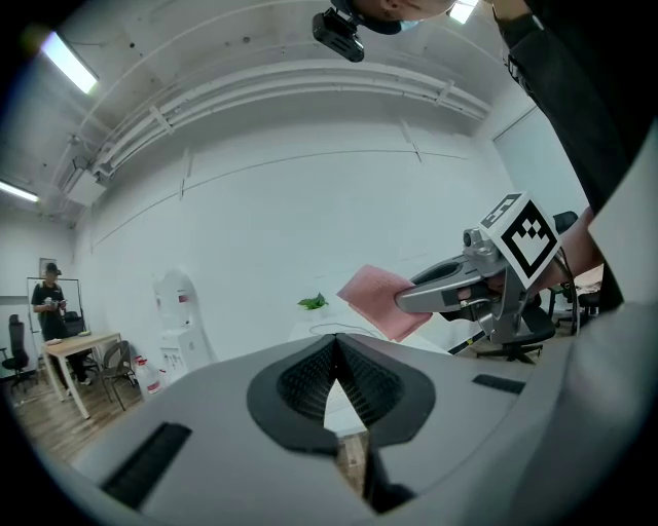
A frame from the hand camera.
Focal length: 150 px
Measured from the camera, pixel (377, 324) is 20 cm away.
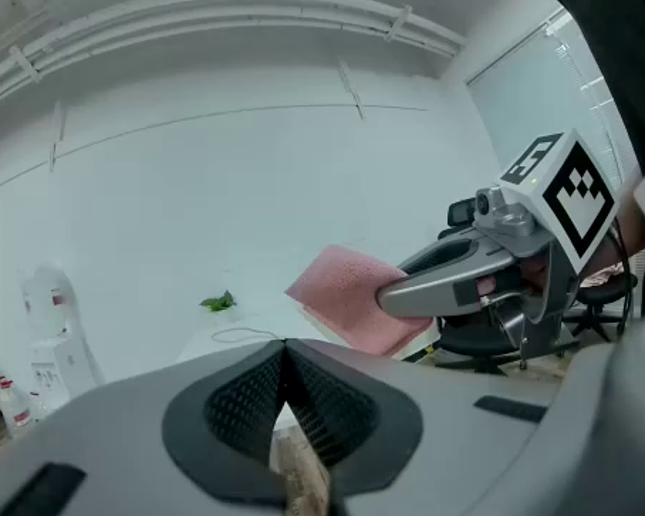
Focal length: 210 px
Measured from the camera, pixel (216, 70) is 117 cm away.
